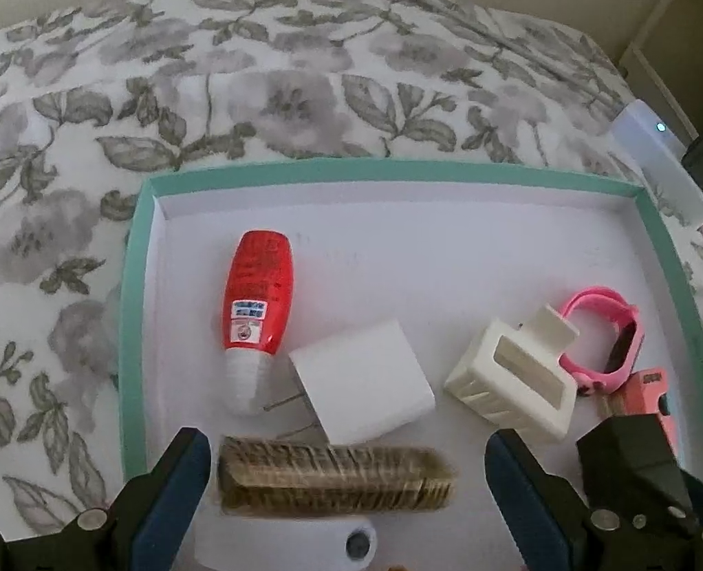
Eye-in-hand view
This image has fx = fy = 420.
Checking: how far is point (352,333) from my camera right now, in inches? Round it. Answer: 6 in, roughly.
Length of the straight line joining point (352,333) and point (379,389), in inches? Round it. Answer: It comes to 1 in.
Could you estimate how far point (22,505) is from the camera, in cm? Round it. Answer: That's 13 cm.
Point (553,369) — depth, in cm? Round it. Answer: That's 16 cm.
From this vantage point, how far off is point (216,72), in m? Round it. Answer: Approximately 0.24 m.
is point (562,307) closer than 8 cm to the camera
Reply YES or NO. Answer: NO
